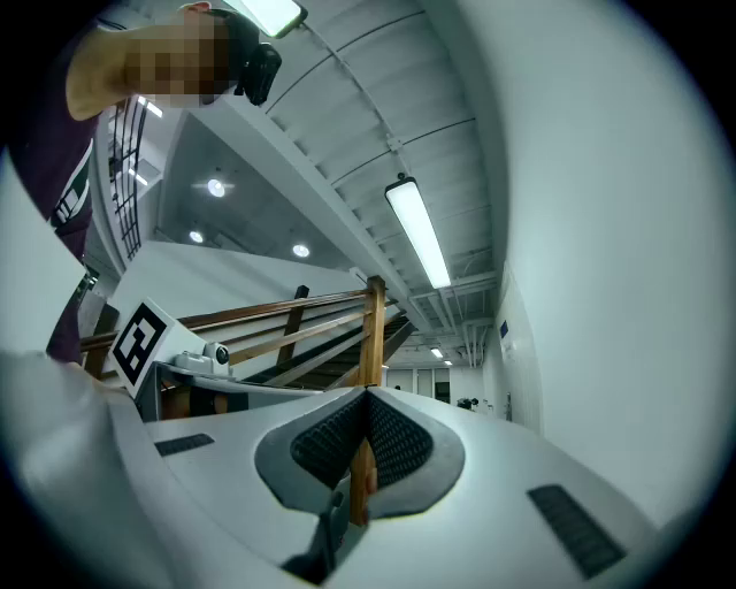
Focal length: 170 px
Find a railing post. Give the pixel, then the depth in feet. (373, 333), 5.1 ft
closer to camera: the point at (292, 289) or the ceiling lamp @ (419, 230)? The nearer one is the ceiling lamp @ (419, 230).
